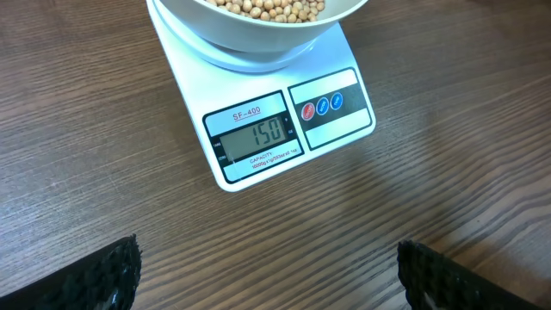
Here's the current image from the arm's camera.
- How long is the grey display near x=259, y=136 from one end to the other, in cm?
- 5.0 cm
